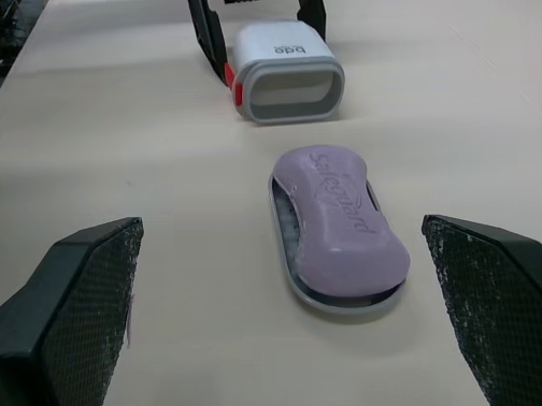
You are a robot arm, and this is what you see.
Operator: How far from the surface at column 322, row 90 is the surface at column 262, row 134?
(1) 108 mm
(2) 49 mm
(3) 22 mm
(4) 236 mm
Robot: (2)
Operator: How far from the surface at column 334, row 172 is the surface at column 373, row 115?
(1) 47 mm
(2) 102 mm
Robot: (2)
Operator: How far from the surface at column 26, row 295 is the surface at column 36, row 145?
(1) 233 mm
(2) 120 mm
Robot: (1)
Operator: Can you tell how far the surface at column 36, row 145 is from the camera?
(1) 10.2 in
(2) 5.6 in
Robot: (1)
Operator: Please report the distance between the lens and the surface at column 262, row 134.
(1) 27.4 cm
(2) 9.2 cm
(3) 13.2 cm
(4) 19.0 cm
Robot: (1)
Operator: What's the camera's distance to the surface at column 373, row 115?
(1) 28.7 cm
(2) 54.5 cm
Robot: (1)
